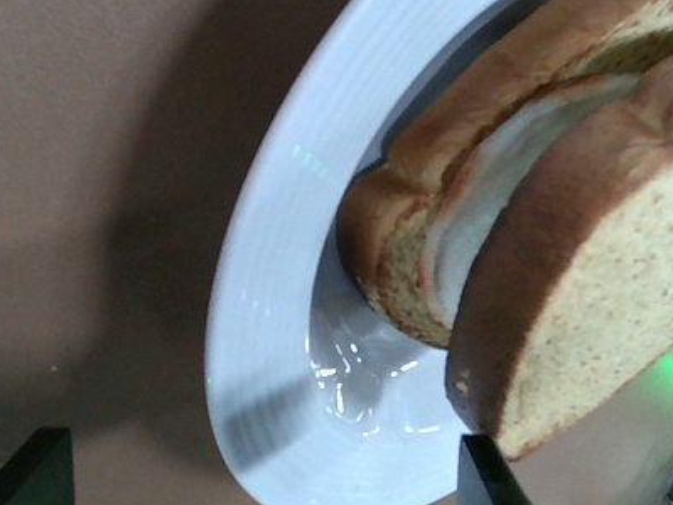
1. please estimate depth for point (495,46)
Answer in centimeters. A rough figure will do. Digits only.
16
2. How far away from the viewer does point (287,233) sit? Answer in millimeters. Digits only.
136
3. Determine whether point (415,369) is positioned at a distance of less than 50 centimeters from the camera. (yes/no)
Yes
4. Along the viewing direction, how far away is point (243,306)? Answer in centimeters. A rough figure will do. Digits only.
14
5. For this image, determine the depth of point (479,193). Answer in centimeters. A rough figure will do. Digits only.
16
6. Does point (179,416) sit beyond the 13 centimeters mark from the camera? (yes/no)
Yes
